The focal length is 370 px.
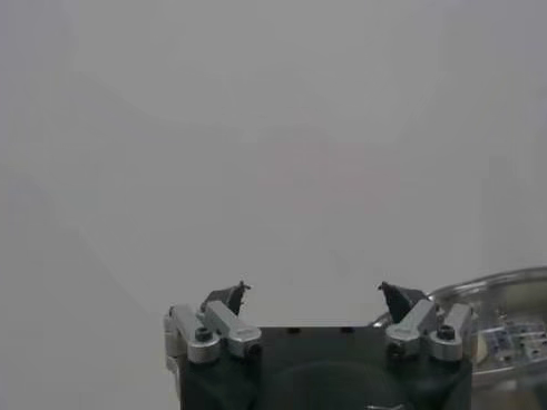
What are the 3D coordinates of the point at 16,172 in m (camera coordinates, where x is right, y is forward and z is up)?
(-0.443, 0.653, 0.057)

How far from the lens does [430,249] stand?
26.36 inches

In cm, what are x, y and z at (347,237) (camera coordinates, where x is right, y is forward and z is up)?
(13.5, 66.6, -6.0)

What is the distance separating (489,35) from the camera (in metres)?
0.69

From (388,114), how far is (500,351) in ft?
1.43

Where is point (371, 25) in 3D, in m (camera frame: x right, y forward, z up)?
(0.187, 0.686, 0.342)

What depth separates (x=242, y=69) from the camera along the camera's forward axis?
0.67 metres

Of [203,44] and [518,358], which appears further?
[203,44]

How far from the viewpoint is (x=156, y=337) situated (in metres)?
0.65

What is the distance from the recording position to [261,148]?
668 millimetres

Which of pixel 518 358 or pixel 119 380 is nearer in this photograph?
pixel 518 358

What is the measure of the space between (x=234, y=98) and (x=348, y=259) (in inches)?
14.07

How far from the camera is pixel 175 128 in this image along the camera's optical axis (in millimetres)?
664

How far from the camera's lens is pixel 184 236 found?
2.163 ft

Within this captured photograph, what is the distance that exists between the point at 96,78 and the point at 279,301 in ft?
1.67

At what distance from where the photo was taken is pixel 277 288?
66.0 centimetres

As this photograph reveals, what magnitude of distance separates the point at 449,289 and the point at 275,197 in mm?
322

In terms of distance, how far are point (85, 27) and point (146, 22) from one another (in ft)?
0.35

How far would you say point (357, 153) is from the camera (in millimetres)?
674

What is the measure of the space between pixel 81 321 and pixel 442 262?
0.66 metres
